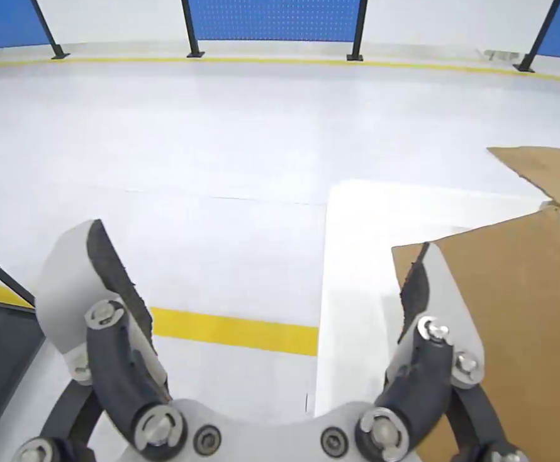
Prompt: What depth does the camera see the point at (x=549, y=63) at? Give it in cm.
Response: 259.6cm

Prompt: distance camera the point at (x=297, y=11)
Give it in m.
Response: 2.450m

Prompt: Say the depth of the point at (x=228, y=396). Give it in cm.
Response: 91.0cm

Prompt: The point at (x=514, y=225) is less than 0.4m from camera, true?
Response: yep

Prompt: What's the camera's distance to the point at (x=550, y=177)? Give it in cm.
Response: 26.1cm

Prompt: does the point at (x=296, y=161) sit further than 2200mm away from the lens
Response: nope

